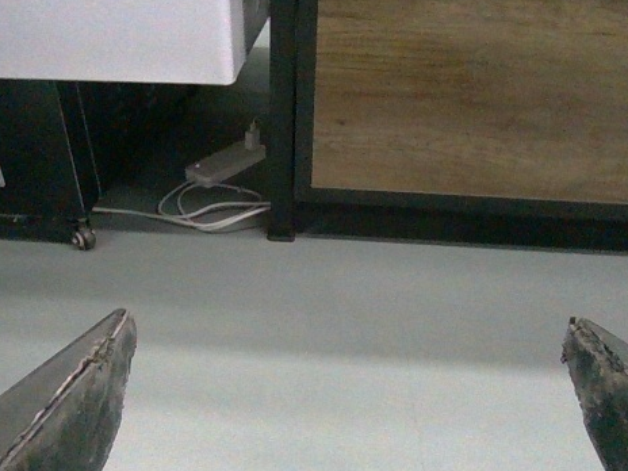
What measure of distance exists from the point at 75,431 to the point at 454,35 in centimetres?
88.3

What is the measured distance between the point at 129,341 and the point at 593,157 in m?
1.01

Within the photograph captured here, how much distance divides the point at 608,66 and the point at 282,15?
529 millimetres

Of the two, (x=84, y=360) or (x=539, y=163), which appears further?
(x=539, y=163)

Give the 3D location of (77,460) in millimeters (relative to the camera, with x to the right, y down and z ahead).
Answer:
(-35, 34, 81)

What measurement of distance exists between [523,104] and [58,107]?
0.80 metres

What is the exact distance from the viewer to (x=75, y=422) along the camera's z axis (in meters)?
0.08

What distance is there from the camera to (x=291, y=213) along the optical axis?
1.03 meters

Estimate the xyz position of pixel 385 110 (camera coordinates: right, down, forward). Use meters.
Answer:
(0.121, -0.214, 0.921)

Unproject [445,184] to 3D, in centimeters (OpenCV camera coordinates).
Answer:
(23.9, -9.3, 98.5)

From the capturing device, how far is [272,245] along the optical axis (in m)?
1.04

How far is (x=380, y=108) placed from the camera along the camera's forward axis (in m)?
0.92

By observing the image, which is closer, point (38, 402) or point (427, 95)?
point (38, 402)

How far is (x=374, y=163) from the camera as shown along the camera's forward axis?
0.97 meters

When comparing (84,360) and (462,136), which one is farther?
(462,136)

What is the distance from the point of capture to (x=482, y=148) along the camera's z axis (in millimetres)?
948

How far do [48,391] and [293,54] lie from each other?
0.86 metres

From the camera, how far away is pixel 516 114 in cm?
91.3

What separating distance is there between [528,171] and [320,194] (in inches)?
14.77

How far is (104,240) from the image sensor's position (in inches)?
41.06

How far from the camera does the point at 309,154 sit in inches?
38.08
